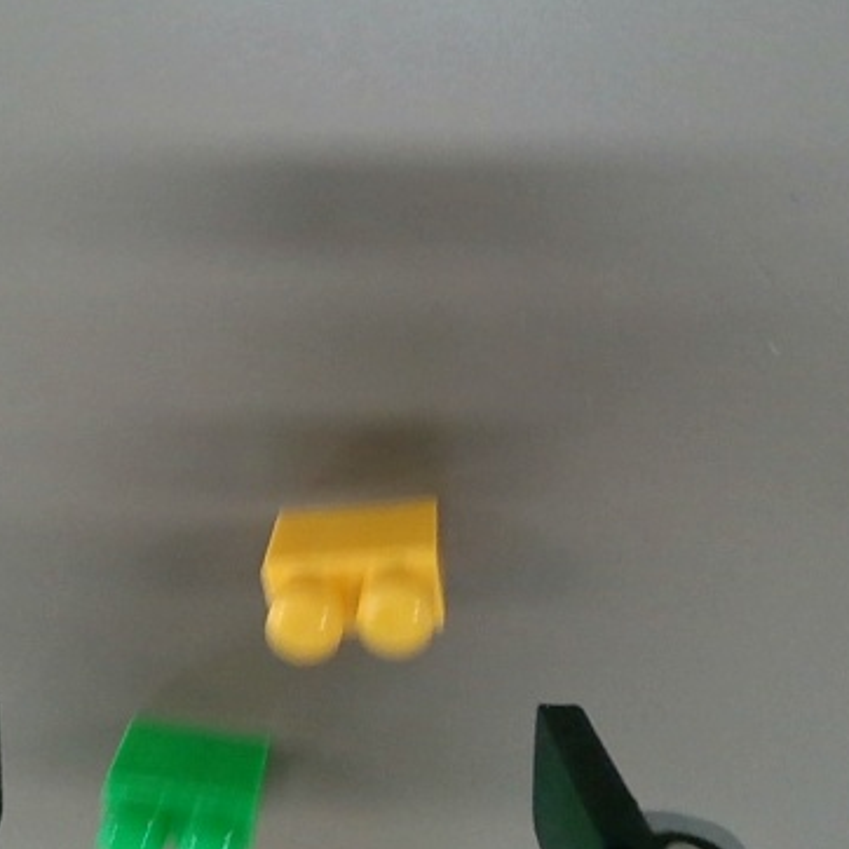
1. If the photo is revealed on screen with an upward wipe, which of the green brick seen at <184, 786> or the yellow block seen at <350, 571> shows up first?
A) the green brick
B) the yellow block
A) the green brick
2. Were the green brick seen at <184, 786> dragged directly toward the gripper, would it drift right or left in this view?
A) left
B) right
B) right
3. Does moving the yellow block seen at <350, 571> leftward, as the camera sees it, eat into the gap between it and the green brick seen at <184, 786>?
A) no
B) yes
B) yes
